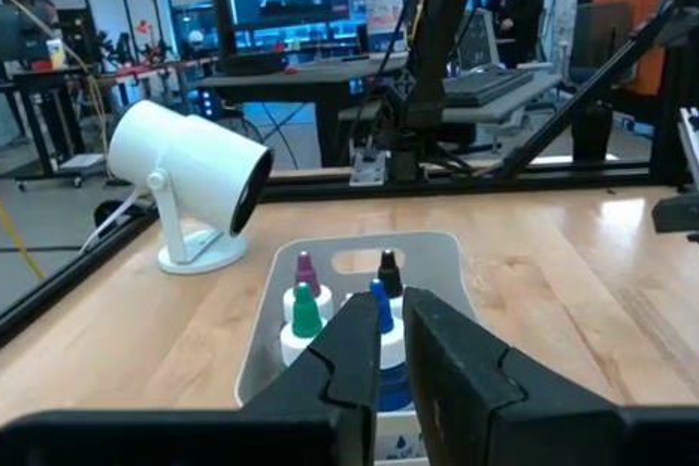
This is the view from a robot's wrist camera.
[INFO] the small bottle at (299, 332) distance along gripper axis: 106 mm
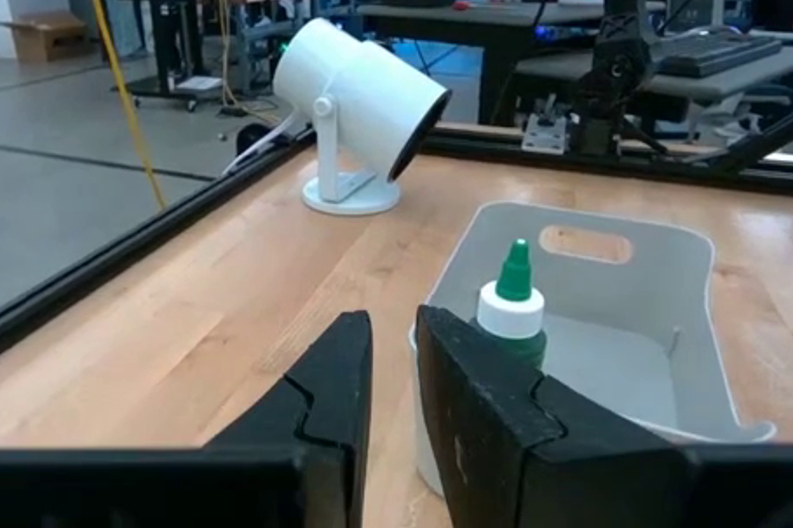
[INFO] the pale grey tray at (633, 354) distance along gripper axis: 216 mm
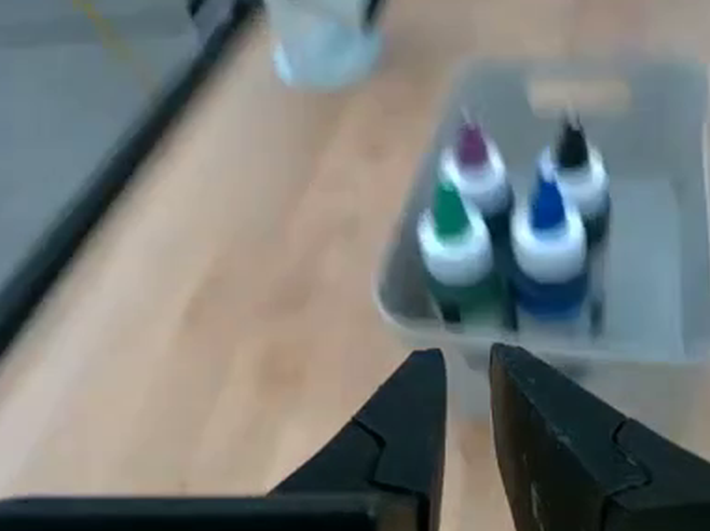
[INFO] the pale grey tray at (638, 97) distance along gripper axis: 255 mm
